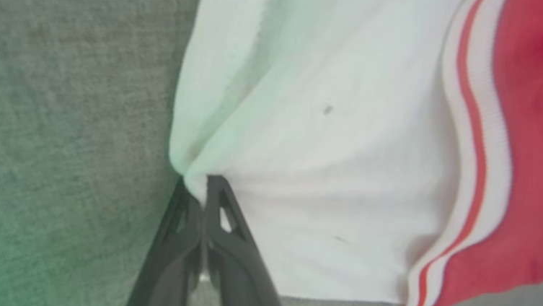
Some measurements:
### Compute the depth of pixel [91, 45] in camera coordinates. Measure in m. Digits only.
0.07

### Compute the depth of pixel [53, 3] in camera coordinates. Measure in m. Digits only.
0.06

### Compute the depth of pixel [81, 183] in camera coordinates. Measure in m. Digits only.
0.07

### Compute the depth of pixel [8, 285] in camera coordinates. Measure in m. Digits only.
0.07

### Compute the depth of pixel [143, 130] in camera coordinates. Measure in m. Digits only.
0.08

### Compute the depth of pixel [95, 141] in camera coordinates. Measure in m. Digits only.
0.07

